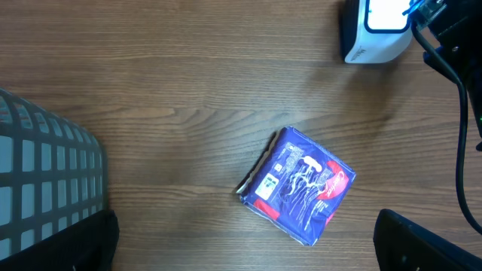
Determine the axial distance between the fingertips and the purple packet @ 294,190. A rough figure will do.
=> That'd be 20 centimeters.
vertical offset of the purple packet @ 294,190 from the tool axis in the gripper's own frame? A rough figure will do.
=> Move 14 centimeters down.
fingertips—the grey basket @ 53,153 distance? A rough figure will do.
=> About 23 centimeters from the grey basket @ 53,153.
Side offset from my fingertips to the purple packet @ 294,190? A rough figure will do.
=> 7 centimeters to the right or so.
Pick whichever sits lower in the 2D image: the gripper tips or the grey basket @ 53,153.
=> The gripper tips are lower in the 2D image.
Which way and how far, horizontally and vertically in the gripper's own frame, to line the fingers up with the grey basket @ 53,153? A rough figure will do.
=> The gripper should go 18 centimeters to the left and 4 centimeters down.
